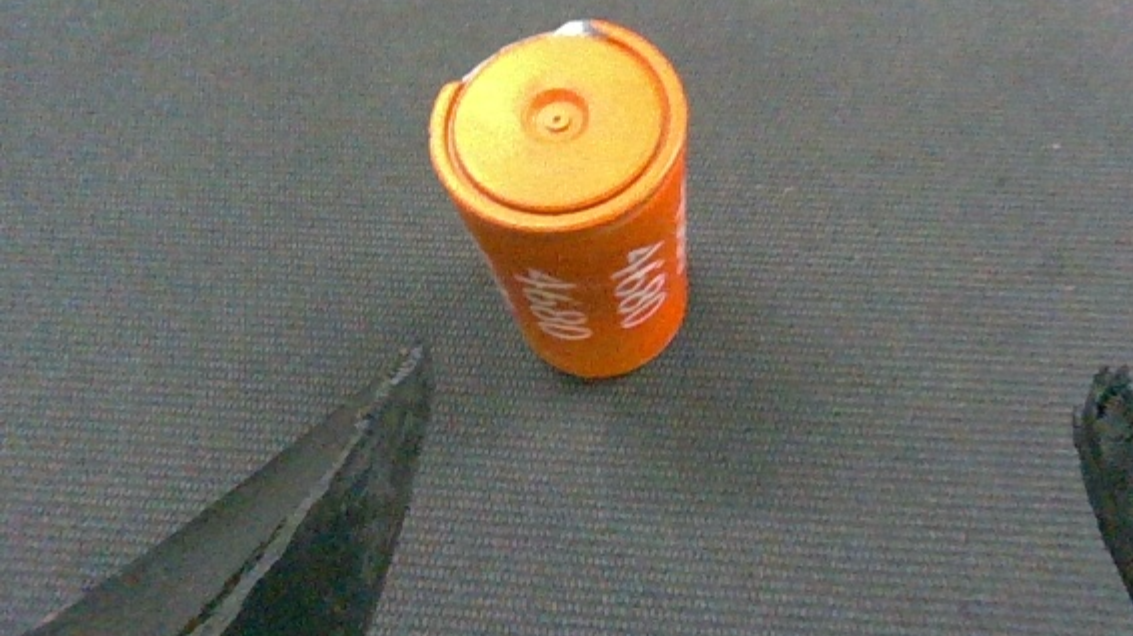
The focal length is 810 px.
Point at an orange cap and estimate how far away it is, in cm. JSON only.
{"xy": [557, 143], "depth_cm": 14.1}
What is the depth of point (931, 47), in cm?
25.8
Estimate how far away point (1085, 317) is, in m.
0.21
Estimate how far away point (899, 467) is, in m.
0.19
